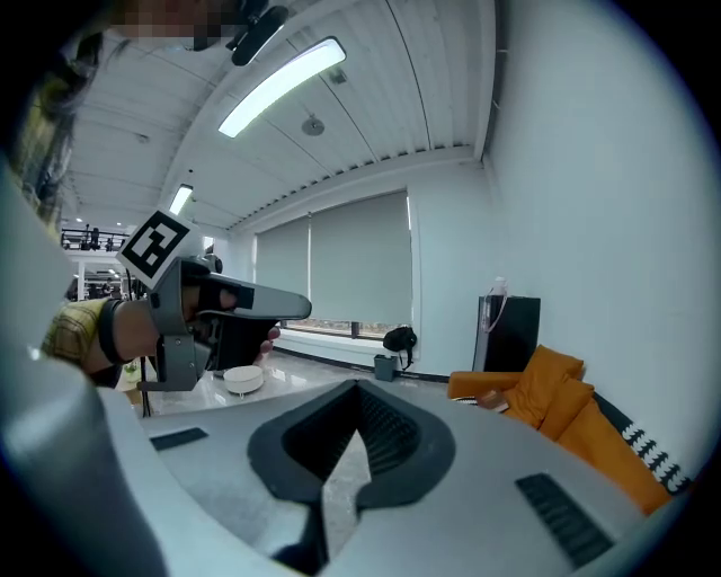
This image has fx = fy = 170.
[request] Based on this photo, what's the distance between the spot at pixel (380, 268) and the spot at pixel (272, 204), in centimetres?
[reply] 262 centimeters
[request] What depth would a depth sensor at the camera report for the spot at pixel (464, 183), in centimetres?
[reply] 163 centimeters
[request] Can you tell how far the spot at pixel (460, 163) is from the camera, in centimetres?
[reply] 163 centimeters
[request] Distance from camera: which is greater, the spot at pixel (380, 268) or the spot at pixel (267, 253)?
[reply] The spot at pixel (267, 253)
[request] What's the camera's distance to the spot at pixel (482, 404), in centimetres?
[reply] 76 centimeters
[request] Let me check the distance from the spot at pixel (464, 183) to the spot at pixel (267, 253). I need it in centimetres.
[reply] 366 centimeters
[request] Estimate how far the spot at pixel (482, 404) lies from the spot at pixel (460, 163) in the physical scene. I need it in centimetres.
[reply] 248 centimeters
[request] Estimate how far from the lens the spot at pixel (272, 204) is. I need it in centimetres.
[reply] 296 centimeters
